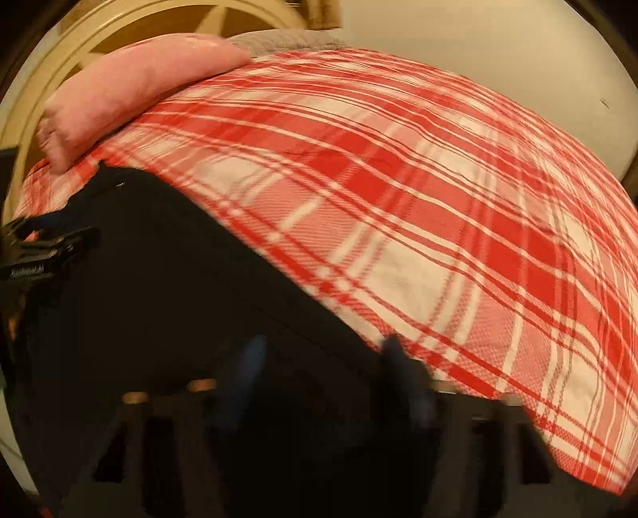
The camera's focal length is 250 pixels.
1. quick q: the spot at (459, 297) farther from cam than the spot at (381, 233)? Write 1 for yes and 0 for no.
0
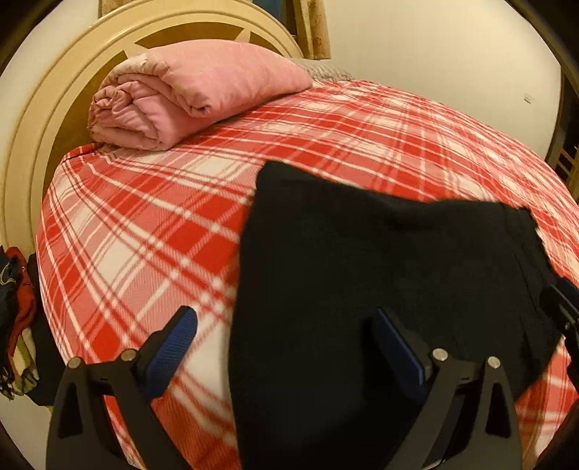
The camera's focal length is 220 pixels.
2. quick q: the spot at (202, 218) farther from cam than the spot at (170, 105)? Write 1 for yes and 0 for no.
0
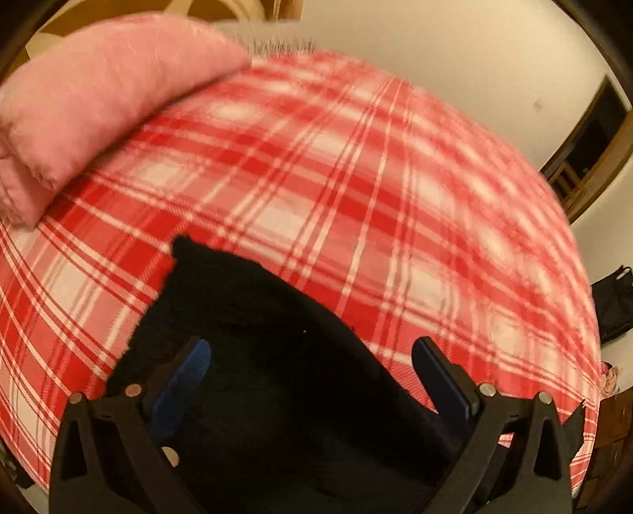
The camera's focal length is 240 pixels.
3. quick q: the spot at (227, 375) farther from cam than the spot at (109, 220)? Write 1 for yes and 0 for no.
0
